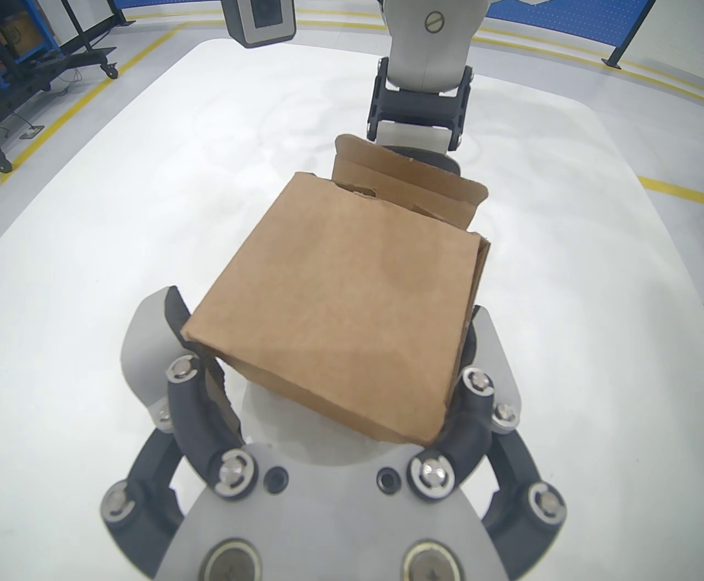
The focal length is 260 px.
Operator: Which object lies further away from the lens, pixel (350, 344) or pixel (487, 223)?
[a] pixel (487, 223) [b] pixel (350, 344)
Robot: a
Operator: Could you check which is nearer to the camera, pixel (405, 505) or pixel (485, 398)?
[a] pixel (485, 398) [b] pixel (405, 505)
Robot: b
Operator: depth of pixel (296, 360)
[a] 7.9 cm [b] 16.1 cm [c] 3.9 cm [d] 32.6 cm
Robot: a
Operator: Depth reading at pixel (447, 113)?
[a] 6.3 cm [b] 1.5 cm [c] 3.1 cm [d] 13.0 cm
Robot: d
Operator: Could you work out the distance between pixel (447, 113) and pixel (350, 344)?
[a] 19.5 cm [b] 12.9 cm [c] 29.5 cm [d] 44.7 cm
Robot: b
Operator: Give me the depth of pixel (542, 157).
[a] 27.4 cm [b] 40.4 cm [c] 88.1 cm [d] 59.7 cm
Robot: a
